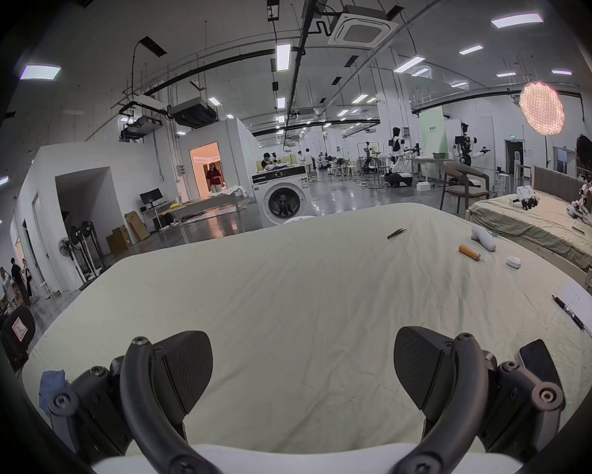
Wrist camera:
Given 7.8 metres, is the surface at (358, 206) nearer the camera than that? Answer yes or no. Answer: yes
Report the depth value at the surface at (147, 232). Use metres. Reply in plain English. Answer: The camera sees the surface at (147, 232) at a depth of 4.586 metres.
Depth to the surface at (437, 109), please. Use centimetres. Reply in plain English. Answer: Looking through the camera, the surface at (437, 109) is about 326.0 centimetres away.
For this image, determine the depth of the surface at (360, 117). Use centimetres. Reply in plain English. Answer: The surface at (360, 117) has a depth from the camera of 710.1 centimetres.
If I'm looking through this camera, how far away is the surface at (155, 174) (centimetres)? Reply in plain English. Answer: The range from the camera to the surface at (155, 174) is 532.8 centimetres.
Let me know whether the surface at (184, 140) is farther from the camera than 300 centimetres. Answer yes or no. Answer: yes
